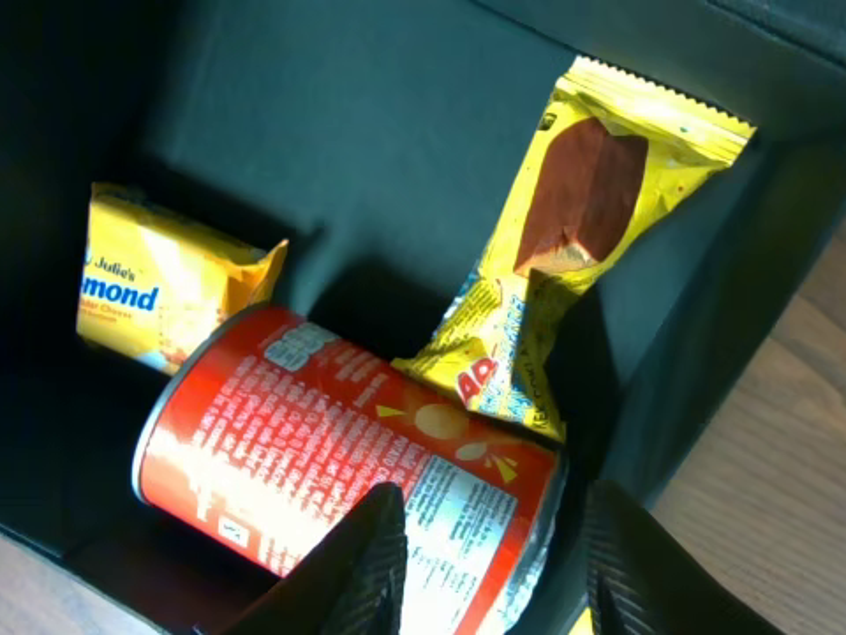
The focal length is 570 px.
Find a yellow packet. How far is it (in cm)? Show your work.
Location: (631, 141)
Endpoints: (477, 412), (665, 89)
Size in pixels = sqrt((665 - 477)**2 + (412 - 89)**2) = 374 px
Actual size ~ 9.9 cm
Distance from the camera = focal length * actual size / size in pixels = 570 * 9.9 / 374 = 15.1 cm
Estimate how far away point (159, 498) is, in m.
0.15
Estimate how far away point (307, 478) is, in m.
0.14
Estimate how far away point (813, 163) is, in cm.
11.9
